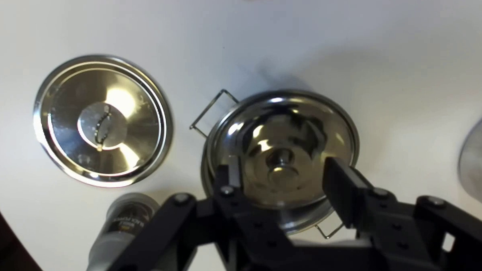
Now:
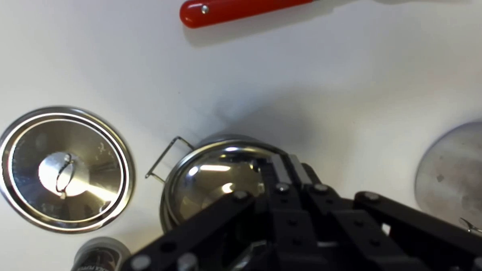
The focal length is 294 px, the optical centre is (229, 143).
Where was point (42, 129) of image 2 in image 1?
[83, 78]
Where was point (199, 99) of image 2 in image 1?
[244, 55]
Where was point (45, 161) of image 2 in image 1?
[84, 112]
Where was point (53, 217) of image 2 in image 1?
[88, 169]
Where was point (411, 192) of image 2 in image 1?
[454, 167]
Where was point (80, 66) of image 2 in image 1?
[125, 12]
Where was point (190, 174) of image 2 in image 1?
[232, 129]
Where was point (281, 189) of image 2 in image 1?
on the gripper
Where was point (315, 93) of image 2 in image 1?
[365, 55]
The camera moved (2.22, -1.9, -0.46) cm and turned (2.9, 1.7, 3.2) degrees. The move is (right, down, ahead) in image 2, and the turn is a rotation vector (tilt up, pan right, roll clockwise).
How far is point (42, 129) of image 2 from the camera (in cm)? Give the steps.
Match in image 1: (83, 78)
Lens distortion: small
Corrected for the turn = (83, 78) rotated by (-2.9, -1.7, -3.2) degrees = (70, 101)
Shift in x = 70 - 42 = 28 px
Pixels from centre = 70 - 229 = -159 px
Depth = (focal length * move right - pixels from centre * move ahead) / shift = (294 * 2.22 - (-159) * (-0.46)) / 28 = (652.68 - 73.14) / 28 = 579.54 / 28 = 20.7 cm
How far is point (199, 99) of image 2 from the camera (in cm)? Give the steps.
Match in image 1: (244, 55)
Lens distortion: small
Corrected for the turn = (244, 55) rotated by (-2.9, -1.7, -3.2) degrees = (231, 71)
Shift in x = 231 - 199 = 32 px
Pixels from centre = 231 - 229 = 2 px
Depth = (focal length * move right - pixels from centre * move ahead) / shift = (294 * 2.22 - 2 * (-0.46)) / 32 = (652.68 - (-0.92)) / 32 = 653.6 / 32 = 20.4 cm
